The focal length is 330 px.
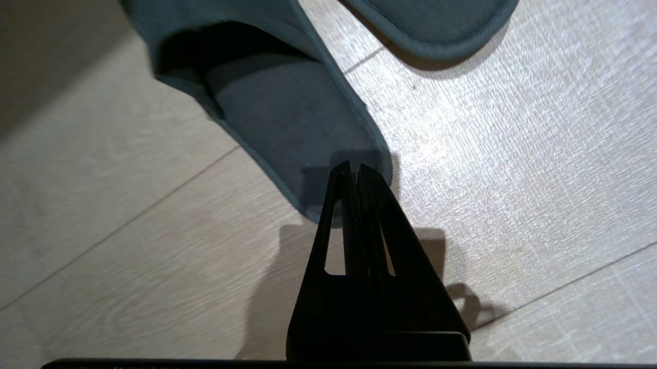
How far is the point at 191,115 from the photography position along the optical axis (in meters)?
0.239

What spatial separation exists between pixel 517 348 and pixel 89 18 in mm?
383

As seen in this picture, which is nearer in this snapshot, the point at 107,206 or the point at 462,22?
the point at 462,22

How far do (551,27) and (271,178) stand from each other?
0.198m

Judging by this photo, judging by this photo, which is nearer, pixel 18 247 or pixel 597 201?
pixel 597 201

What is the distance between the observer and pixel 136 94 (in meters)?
0.245

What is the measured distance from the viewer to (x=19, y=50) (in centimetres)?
25.7

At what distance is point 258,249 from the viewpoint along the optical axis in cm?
23.8

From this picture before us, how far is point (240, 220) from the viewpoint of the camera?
23.9 centimetres

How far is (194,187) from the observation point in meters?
0.243

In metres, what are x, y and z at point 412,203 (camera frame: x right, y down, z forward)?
(0.054, 0.012, 0.219)

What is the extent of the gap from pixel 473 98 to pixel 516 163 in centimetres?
4.9

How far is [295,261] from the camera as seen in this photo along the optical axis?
23.5 centimetres

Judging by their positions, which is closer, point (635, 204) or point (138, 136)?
point (635, 204)

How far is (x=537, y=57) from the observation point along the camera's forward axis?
20.1 centimetres

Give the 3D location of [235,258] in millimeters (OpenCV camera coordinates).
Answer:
(-69, 54, 242)

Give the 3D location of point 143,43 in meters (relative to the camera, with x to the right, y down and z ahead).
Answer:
(-0.135, -0.102, 0.238)

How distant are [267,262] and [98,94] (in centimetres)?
18.1

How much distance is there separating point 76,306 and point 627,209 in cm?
40.1

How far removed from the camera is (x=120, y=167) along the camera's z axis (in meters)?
0.251

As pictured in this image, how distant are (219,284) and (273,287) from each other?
0.042 m
